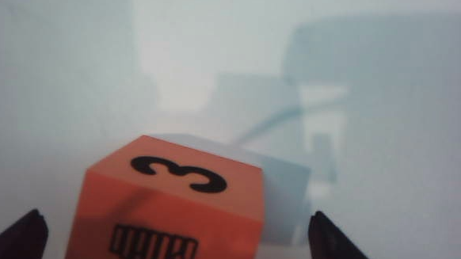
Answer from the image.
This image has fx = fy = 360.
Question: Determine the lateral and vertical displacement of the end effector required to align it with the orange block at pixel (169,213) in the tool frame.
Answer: Left 0.2 cm; up 0.3 cm

